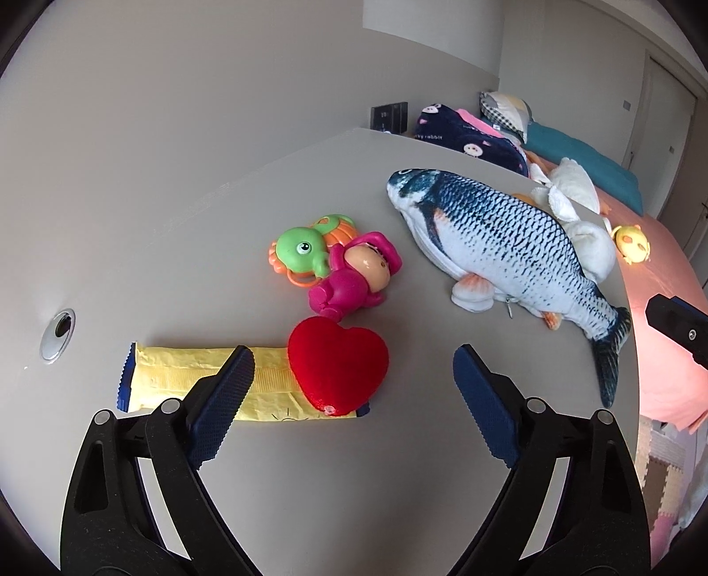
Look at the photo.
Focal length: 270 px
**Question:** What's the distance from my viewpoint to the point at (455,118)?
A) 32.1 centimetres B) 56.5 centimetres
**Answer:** B

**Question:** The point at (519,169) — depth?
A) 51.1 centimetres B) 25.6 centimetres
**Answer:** A

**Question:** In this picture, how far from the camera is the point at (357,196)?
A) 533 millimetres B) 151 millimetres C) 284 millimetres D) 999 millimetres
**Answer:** C

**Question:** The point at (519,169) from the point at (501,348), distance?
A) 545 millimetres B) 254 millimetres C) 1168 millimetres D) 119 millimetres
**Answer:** A

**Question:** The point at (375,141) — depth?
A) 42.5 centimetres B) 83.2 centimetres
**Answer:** A

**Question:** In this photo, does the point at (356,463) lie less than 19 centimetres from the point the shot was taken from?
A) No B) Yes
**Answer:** B

